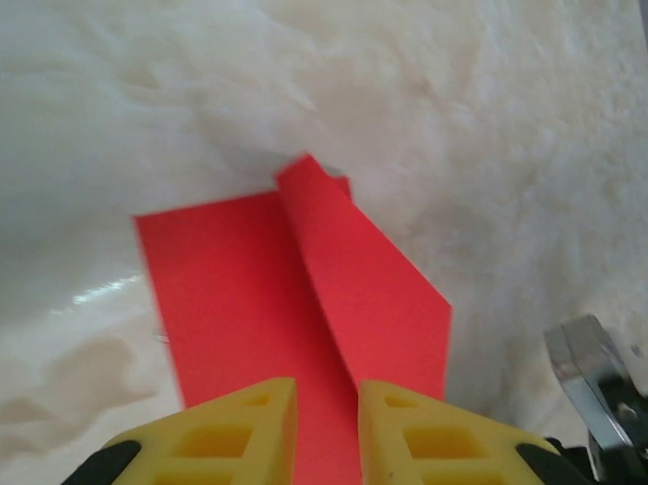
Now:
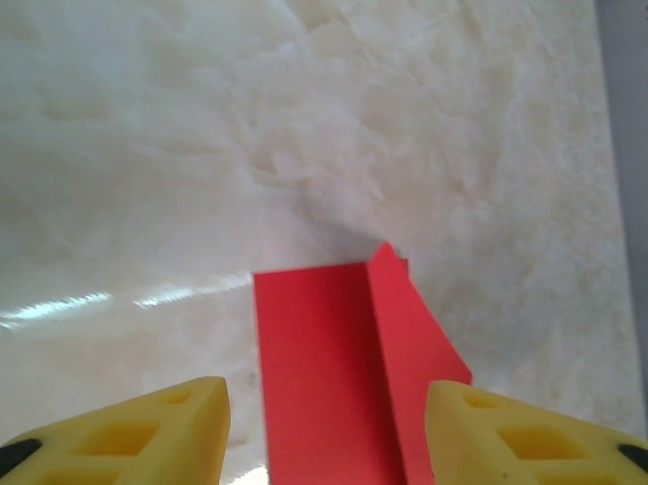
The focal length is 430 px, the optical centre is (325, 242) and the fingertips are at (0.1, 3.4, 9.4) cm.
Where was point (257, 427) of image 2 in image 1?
[166, 379]
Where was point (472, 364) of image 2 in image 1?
[454, 295]
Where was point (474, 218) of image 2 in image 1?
[448, 124]
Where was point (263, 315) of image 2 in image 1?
[157, 260]
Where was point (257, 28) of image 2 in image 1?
out of view
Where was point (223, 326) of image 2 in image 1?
[103, 276]
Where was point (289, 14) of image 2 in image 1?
out of view
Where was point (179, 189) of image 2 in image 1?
[18, 117]
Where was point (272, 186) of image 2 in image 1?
[154, 103]
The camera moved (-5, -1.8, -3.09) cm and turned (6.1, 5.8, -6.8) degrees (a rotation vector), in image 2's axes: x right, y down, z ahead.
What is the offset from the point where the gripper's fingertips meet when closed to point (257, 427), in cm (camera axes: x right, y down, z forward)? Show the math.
In image 1: (166, 379)
Lens distortion: small
Without the rotation = (166, 379) rotated by (-6.1, -5.8, 6.8) degrees = (87, 415)
Disparity in x = 87 − 257 = -170 px
Pixels from centre = 87 − 325 = -238 px
Depth = (focal length × move right − pixels from centre × move ahead) / disparity = (430 × (-5) − (-238) × (-3.09)) / (-170) = (-2150 − 735.42) / (-170) = -2885.42 / (-170) = 17.0 cm
Right of the camera = (x − centre x) × depth / focal length = (257 − 325) × 17.0 / 430 = -2.7 cm
Down from the camera = (y − centre y) × depth / focal length = (427 − 242) × 17.0 / 430 = 7.3 cm
Offset = (right, down, depth) − fingertips = (-2.7, 7.3, 17.0) − (0.1, 3.4, 9.4) = (-2.8, 3.9, 7.6) cm
If I closed now, would that point be between the fingertips? no
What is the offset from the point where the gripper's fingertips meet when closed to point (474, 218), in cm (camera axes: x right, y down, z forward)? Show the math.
In image 1: (448, 124)
Lens distortion: small
Without the rotation = (448, 124) rotated by (-6.1, -5.8, 6.8) degrees = (410, 186)
Disparity in x = 410 − 474 = -64 px
Pixels from centre = 410 − 325 = 85 px
Depth = (focal length × move right − pixels from centre × move ahead) / disparity = (430 × (-5) − 85 × (-3.09)) / (-64) = (-2150 − (-262.65)) / (-64) = -1887.35 / (-64) = 29.5 cm
Right of the camera = (x − centre x) × depth / focal length = (474 − 325) × 29.5 / 430 = 10.2 cm
Down from the camera = (y − centre y) × depth / focal length = (218 − 242) × 29.5 / 430 = -1.6 cm
Offset = (right, down, depth) − fingertips = (10.2, -1.6, 29.5) − (0.1, 3.4, 9.4) = (10.1, -5.0, 20.1) cm
If I closed now, would that point be between the fingertips? no
